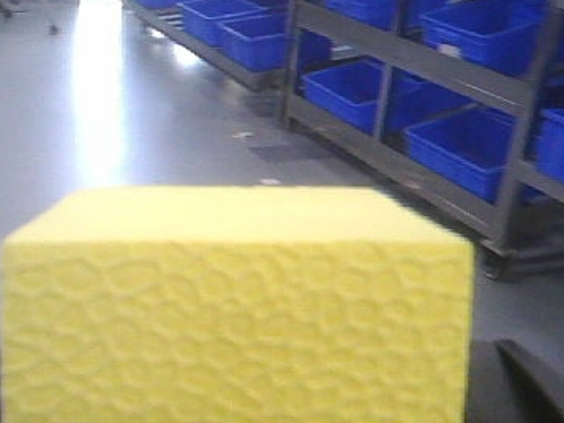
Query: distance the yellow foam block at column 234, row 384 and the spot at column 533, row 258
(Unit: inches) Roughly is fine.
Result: Approx. 104 in
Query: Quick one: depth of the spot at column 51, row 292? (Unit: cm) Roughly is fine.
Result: Approx. 8 cm
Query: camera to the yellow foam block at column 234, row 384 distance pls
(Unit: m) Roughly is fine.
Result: Approx. 0.08 m
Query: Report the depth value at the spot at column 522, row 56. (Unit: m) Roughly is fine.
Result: Approx. 2.56 m
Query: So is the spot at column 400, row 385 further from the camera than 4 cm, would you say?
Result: Yes
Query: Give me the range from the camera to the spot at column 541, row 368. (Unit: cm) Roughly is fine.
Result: Approx. 12 cm
